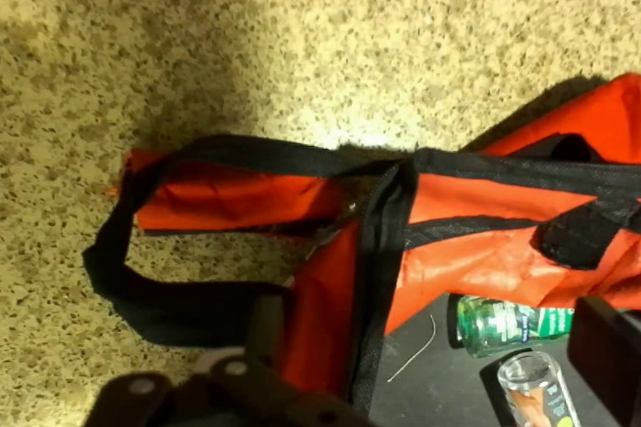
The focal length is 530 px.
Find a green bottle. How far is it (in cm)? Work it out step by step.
Pixel: (499, 324)
Opposite edges: (456, 324), (557, 337)
Span in the image = sqrt((557 - 456)^2 + (337 - 324)^2) = 102 px
Actual span ≈ 5.8 cm
Distance from the camera = focal length * actual span / span in the image = 530 * 5.8 / 102 = 30.1 cm
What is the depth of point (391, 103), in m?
0.29
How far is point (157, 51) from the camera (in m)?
0.26
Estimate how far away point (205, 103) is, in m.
0.27
